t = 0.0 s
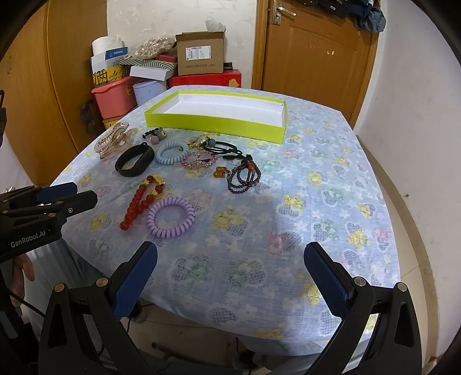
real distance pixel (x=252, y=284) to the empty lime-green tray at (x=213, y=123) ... 258 mm
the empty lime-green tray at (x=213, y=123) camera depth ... 292 mm
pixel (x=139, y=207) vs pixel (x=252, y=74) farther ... pixel (x=252, y=74)
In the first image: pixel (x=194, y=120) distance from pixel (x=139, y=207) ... 189 mm
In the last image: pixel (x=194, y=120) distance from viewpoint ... 296 mm
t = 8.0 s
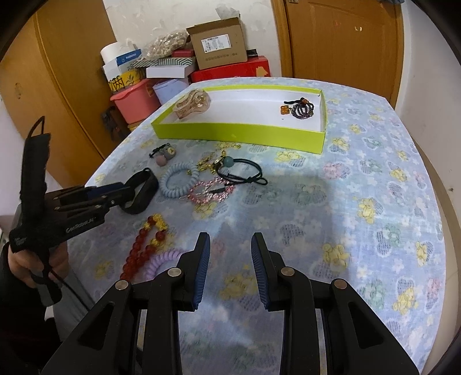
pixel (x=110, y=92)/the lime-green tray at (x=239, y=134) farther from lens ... pixel (x=110, y=92)
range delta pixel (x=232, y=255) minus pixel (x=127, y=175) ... -106 mm
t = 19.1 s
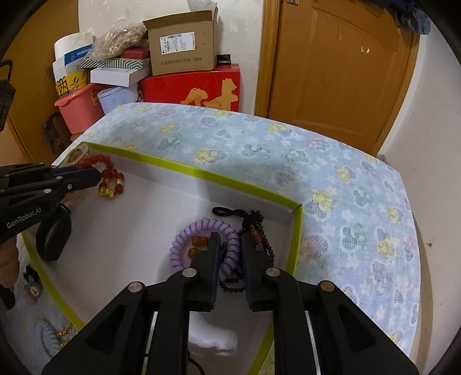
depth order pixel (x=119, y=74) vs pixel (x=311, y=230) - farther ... pixel (x=119, y=74)
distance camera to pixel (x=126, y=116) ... 278 mm
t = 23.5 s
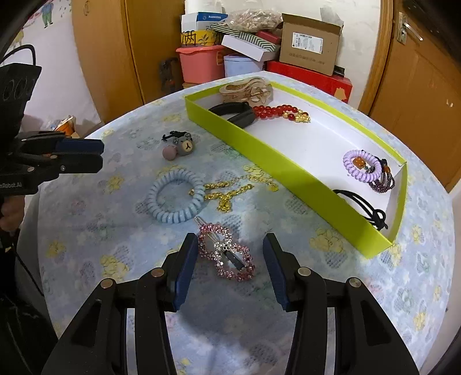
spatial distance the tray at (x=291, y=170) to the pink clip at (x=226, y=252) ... 81 mm
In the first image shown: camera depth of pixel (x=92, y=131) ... 726 mm
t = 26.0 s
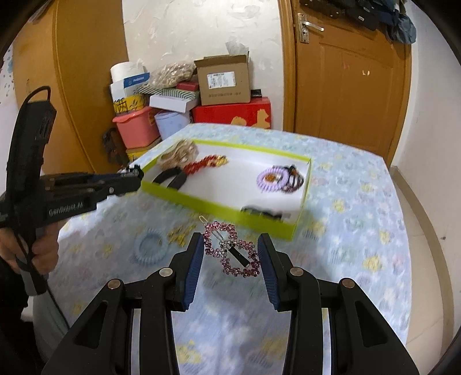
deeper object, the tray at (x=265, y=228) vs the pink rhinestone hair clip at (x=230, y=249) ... the tray
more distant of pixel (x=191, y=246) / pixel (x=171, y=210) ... pixel (x=171, y=210)
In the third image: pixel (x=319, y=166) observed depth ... 194 mm
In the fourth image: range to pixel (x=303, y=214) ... 139 mm
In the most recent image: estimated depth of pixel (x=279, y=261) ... 86 mm
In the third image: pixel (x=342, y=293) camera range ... 57 mm
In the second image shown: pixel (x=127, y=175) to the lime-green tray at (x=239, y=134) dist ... 187 mm
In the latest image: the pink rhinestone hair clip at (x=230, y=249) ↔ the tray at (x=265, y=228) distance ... 95 mm
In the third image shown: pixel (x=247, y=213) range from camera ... 144 mm
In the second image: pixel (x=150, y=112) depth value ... 825 mm
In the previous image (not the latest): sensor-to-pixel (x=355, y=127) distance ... 186 mm
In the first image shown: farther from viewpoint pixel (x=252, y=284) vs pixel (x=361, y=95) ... pixel (x=361, y=95)
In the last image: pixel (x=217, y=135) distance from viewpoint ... 450 mm
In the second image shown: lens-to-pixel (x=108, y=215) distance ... 208 mm
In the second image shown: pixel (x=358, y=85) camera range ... 737 mm
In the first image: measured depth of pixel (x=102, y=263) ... 141 mm
